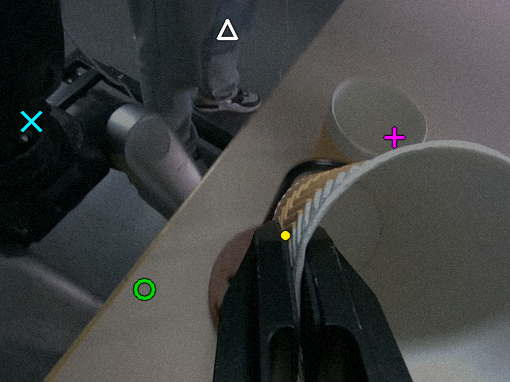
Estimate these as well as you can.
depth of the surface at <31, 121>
about 27.9 cm

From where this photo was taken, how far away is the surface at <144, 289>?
about 23.3 cm

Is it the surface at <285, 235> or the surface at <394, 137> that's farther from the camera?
the surface at <394, 137>

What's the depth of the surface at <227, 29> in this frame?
about 80.4 cm

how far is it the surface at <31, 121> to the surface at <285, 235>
about 29.5 cm

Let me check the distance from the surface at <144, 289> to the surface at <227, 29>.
about 75.1 cm

